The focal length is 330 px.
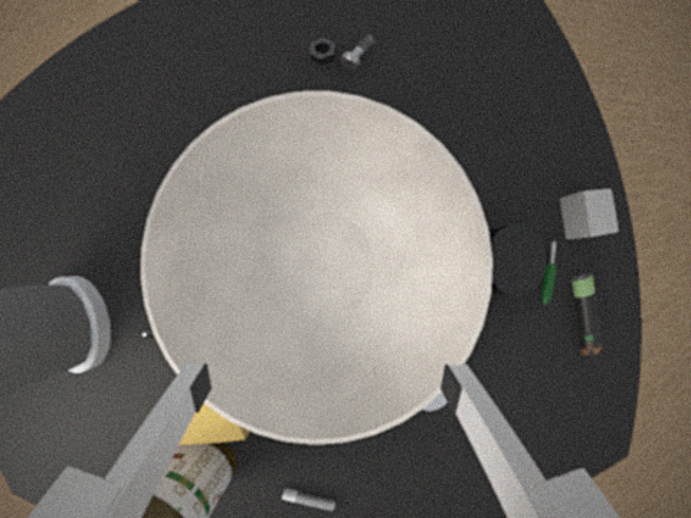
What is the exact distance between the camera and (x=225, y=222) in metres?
0.208

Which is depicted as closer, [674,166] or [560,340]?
[560,340]

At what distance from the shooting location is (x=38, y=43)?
1.105 meters

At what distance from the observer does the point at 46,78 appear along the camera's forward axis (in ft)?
0.762

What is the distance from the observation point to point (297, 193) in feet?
0.723

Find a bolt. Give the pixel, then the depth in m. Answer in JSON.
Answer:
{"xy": [351, 58], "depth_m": 0.213}

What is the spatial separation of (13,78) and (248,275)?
2634mm

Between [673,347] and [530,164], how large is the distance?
1870 millimetres

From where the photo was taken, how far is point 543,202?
225mm

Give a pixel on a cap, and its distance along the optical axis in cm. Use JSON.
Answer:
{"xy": [516, 259], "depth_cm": 19.9}

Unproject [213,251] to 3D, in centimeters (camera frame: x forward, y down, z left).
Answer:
(20.7, -0.5, 8.9)

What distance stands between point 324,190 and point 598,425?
0.337m

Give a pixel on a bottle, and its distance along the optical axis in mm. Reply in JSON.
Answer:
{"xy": [193, 481], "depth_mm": 167}

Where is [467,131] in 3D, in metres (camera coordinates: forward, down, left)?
(0.226, -0.097, -0.095)

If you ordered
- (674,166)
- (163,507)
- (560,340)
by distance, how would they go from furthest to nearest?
1. (674,166)
2. (560,340)
3. (163,507)

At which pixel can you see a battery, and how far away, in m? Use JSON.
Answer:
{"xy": [308, 500], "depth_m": 0.218}

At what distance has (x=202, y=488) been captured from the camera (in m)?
0.167

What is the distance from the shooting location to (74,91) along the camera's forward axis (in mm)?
231

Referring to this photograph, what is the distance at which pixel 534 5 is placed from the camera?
0.225m

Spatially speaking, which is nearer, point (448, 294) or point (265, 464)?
point (448, 294)

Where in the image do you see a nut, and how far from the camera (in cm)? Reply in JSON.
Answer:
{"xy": [320, 46], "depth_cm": 22.3}

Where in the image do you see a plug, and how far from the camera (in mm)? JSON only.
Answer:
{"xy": [549, 276], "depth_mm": 217}

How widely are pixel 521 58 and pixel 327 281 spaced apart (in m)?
0.261
